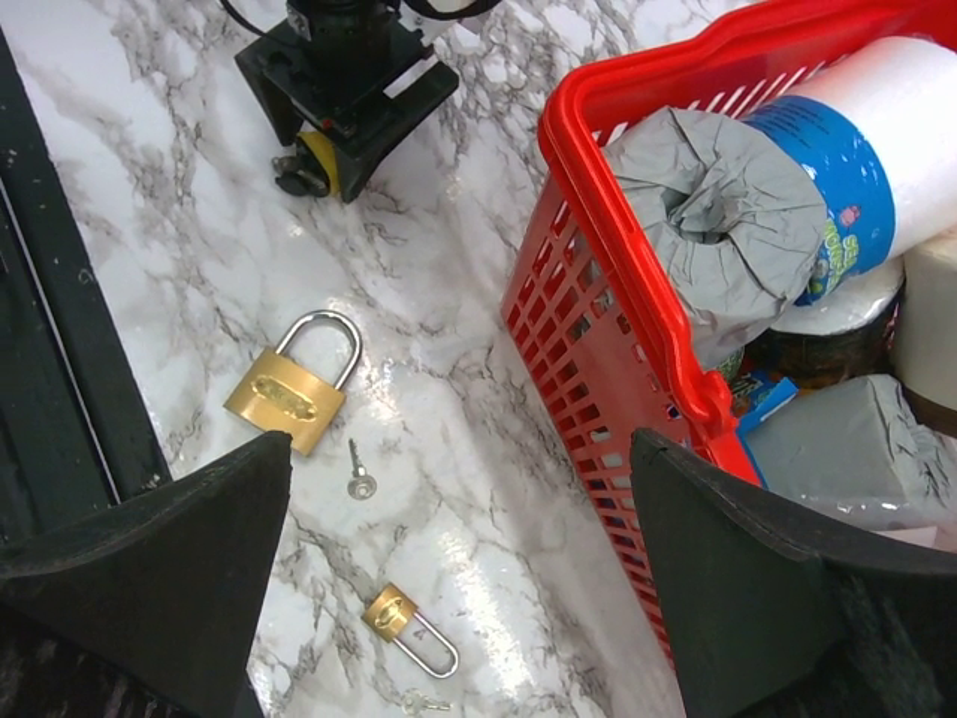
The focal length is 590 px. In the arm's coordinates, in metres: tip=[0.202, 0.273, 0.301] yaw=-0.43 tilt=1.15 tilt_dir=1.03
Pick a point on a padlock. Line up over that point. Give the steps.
Padlock: at (277, 397)
Spot straight below the gripper: (377, 493)
Offset right in the image ≈ -0.072 m
Offset up in the image ≈ 0.063 m
Image right, in the arm's axes = (cos(yaw), sin(yaw)) = (cos(-0.43), sin(-0.43)) = (0.909, -0.417)
Image up, in the arm's axes = (-sin(yaw), cos(yaw)) = (0.417, 0.909)
Move = offset right × image right + offset up × image up = -0.072 × (0.909, -0.417) + 0.063 × (0.417, 0.909) = (-0.039, 0.087) m
New position = tip + move = (0.202, 0.273) + (-0.039, 0.087) = (0.163, 0.360) m
Distance to move = √((-0.039)² + 0.087²) = 0.095 m
Lined up before the move (within 0.02 m)? 0.095 ≥ 0.02, so no
